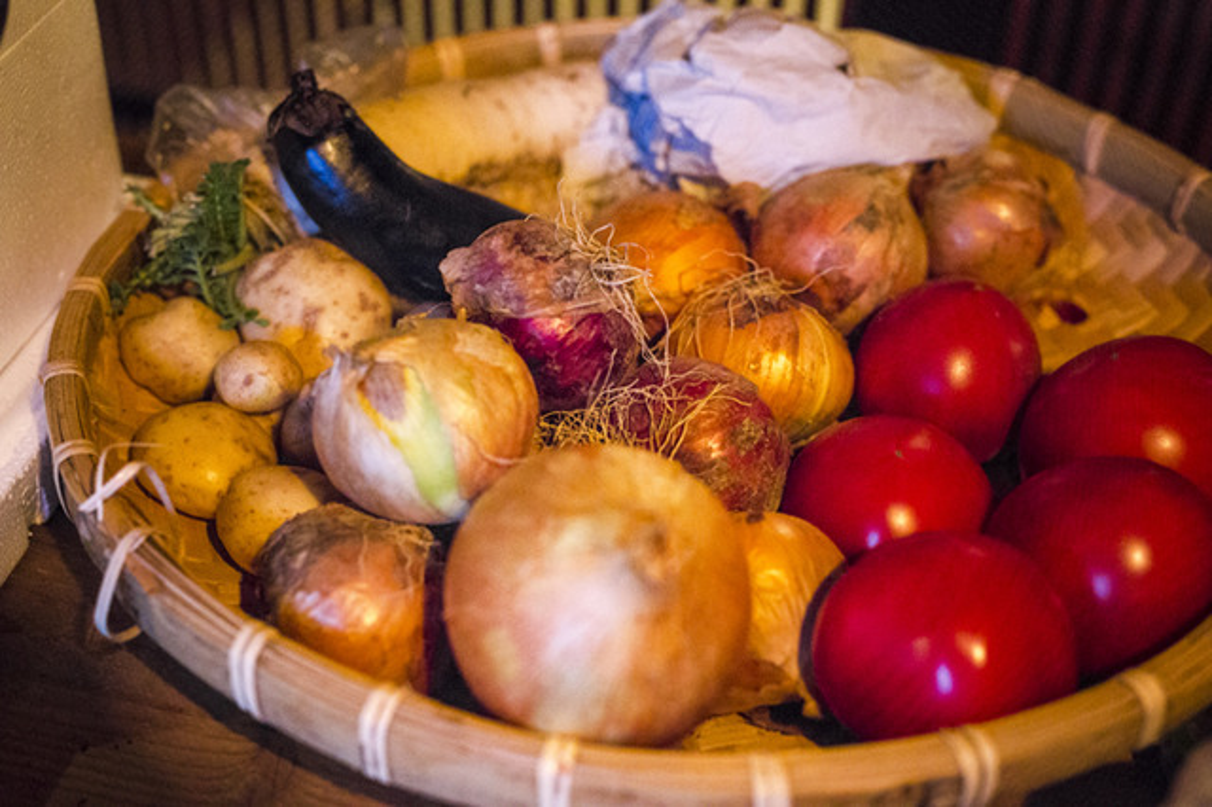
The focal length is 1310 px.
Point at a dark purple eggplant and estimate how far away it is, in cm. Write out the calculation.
Position in the image: (374, 192)
Endpoints: (275, 108), (445, 254)
Apparent size = √((445 − 275)² + (254 − 108)²) = 224 px
True size ≈ 8.5 cm
Depth = focal length × true size ÷ apparent size = 1310 × 8.5 ÷ 224 = 49.7 cm
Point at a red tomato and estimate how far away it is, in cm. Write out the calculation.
Position in the image: (938, 637)
Endpoints: (800, 656), (1069, 620)
Apparent size = √((1069 − 800)² + (656 − 620)²) = 271 px
True size ≈ 7.9 cm
Depth = focal length × true size ÷ apparent size = 1310 × 7.9 ÷ 271 = 38.2 cm
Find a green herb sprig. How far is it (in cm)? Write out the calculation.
Position in the image: (201, 243)
Endpoints: (120, 311), (247, 160)
Apparent size = √((247 − 120)² + (311 − 160)²) = 197 px
True size ≈ 7.7 cm
Depth = focal length × true size ÷ apparent size = 1310 × 7.7 ÷ 197 = 51.2 cm
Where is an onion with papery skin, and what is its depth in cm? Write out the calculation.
Position in the image: (599, 597)
Endpoints: (451, 544), (743, 650)
Apparent size = √((743 − 451)² + (650 − 544)²) = 311 px
True size ≈ 8.4 cm
Depth = focal length × true size ÷ apparent size = 1310 × 8.4 ÷ 311 = 35.4 cm
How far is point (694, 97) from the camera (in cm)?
56.9
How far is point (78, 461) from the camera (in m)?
0.42
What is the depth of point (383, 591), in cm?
39.1
